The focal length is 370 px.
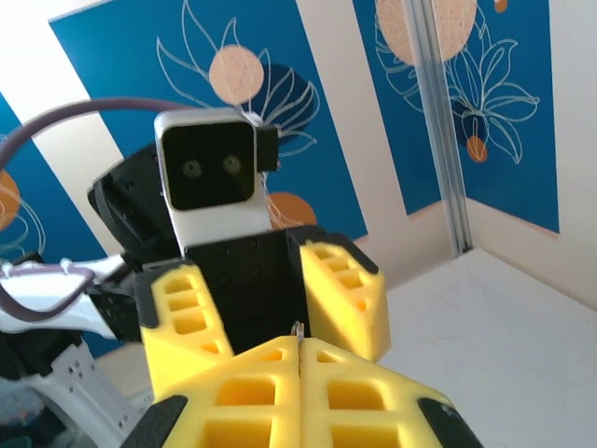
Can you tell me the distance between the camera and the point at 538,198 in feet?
2.178

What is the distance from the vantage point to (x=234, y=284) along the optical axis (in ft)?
0.598

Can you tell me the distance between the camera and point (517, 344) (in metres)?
0.632

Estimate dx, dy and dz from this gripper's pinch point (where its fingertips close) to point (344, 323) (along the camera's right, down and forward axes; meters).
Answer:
(0.017, 0.004, 0.046)

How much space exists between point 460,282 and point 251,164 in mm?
763

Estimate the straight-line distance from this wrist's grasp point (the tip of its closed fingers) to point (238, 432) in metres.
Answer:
0.036

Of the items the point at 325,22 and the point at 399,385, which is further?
the point at 325,22

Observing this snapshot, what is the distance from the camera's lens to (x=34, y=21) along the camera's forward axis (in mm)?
587

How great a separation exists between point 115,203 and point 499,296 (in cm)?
75.1

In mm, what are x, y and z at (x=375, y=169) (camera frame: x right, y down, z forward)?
(179, -124, 832)

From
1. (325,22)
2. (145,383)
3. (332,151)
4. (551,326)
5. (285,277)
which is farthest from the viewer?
(145,383)

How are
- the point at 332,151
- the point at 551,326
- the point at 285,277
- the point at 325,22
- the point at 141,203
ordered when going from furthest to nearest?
the point at 332,151, the point at 325,22, the point at 551,326, the point at 141,203, the point at 285,277

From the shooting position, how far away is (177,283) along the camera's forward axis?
0.481 feet

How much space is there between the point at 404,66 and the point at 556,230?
43.5 centimetres

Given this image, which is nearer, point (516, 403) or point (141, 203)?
point (141, 203)

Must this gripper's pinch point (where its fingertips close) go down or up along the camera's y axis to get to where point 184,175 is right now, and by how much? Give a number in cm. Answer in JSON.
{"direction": "up", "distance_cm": 5.6}

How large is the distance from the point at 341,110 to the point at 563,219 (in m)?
0.456

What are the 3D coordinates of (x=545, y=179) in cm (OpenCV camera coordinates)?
(43.3, -7.7, 63.2)

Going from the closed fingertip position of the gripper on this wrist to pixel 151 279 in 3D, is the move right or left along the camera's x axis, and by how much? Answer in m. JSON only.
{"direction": "left", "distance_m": 0.060}

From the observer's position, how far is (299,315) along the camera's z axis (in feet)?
0.623

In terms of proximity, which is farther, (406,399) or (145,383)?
(145,383)

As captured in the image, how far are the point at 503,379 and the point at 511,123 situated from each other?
43.8 centimetres

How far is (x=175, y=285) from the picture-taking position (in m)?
0.146

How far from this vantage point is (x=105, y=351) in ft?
2.630

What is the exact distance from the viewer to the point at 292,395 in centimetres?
6.5

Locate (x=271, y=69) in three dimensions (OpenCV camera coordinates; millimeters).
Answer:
(-48, -299, 707)

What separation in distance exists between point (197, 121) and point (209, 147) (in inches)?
0.48
